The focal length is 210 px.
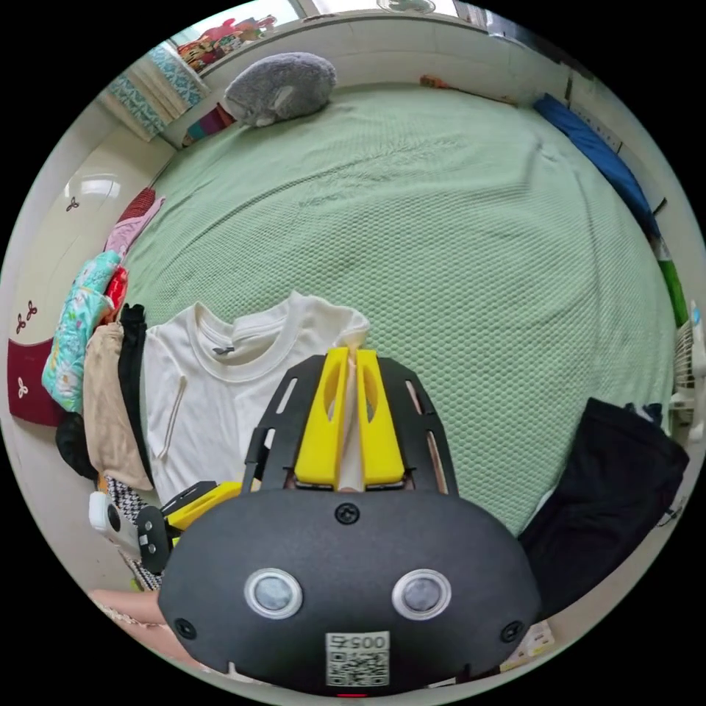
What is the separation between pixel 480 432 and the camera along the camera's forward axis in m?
0.162

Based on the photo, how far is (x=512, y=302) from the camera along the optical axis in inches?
6.77

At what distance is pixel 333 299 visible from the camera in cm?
21.4

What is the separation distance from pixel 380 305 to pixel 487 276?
0.395 feet

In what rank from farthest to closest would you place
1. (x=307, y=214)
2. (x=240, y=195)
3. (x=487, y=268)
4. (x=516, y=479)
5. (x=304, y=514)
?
(x=240, y=195) > (x=307, y=214) > (x=487, y=268) > (x=516, y=479) > (x=304, y=514)

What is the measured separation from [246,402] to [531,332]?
0.319 m

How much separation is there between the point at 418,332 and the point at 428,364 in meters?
0.032

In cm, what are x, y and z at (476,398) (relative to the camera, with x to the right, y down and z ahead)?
(11.1, 3.6, 16.8)

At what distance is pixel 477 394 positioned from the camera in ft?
0.552

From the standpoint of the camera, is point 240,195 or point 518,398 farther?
point 240,195

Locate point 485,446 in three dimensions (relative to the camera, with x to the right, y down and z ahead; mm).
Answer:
(121, 80, 159)

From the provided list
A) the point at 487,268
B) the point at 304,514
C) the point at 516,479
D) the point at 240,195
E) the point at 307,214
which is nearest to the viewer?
the point at 304,514

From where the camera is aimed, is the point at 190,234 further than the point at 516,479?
Yes

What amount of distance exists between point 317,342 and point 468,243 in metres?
0.203

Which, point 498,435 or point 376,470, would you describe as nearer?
point 376,470

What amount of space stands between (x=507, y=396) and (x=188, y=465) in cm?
42.6

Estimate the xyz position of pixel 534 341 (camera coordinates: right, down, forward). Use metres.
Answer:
(0.181, -0.018, 0.161)

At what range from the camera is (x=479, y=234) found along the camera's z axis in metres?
0.190

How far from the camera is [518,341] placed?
16.5 centimetres

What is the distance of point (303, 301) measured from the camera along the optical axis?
20.6cm

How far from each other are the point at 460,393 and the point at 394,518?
15.5 centimetres

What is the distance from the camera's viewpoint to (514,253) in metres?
0.178

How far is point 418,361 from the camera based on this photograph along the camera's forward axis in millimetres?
185
